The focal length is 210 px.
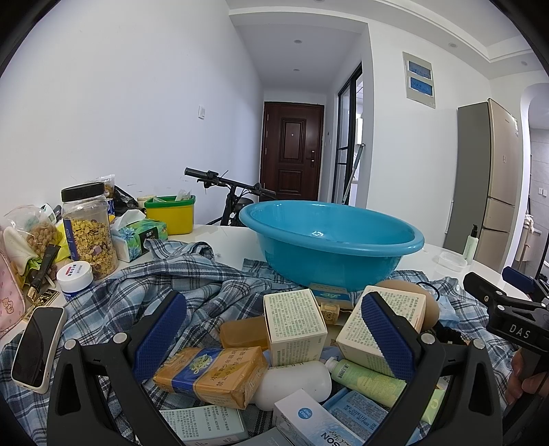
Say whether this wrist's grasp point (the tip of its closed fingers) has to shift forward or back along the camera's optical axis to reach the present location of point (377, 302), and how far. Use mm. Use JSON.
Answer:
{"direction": "back", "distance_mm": 40}

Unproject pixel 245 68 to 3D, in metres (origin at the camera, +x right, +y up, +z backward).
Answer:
(-0.348, 2.013, -2.020)

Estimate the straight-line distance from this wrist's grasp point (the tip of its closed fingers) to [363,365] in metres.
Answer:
0.102

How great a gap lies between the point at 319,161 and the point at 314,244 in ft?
13.542

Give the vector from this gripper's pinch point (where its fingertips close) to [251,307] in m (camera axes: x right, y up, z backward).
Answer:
(-0.028, -0.059, -0.120)

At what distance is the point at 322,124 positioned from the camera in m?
3.747

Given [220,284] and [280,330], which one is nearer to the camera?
[280,330]

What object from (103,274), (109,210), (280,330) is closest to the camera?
(280,330)

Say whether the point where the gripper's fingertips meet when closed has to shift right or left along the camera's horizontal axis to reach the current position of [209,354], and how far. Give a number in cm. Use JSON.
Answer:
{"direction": "left", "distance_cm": 5.2}

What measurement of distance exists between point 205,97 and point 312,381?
1593mm

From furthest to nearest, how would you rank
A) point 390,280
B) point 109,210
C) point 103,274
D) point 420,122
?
point 420,122 > point 109,210 > point 103,274 > point 390,280

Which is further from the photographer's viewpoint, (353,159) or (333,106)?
(333,106)

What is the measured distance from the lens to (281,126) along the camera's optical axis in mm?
3835

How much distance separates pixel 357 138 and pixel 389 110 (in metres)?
0.985

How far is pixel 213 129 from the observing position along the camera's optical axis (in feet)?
4.850

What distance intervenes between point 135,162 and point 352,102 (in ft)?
8.273

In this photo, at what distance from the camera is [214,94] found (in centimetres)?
135.7

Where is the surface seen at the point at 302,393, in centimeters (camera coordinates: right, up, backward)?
(1.8, -10.2, -10.3)

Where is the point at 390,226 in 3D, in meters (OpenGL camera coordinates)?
(0.257, 0.010, -0.414)

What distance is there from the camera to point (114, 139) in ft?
1.784

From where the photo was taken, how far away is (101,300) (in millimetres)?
200

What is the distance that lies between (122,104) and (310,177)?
389.5 cm

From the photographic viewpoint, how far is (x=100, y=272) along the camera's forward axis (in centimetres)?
26.9

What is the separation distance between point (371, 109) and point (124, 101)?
5.431 feet

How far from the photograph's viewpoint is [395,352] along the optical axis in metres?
0.065

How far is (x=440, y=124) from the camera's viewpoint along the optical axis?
1.241 metres
